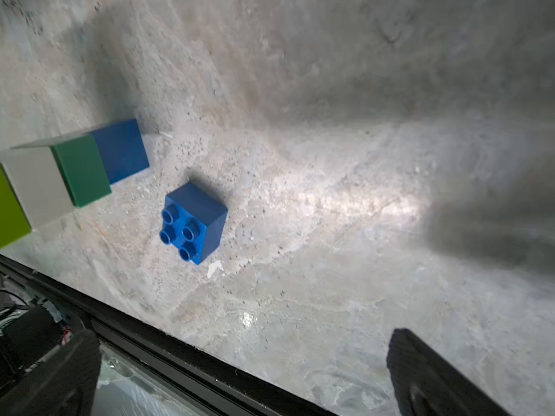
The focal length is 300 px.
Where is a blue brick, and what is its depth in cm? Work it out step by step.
Position in the image: (194, 215)
Opposite edges: (174, 246), (209, 196)
Size in pixels = √((209 - 174)² + (246 - 196)²) = 61 px
True size ≈ 3.6 cm
Distance from the camera = focal length · true size / size in pixels = 300 · 3.6 / 61 = 17.7 cm
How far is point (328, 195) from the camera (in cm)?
13.3
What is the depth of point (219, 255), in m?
0.190
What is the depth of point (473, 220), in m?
0.104
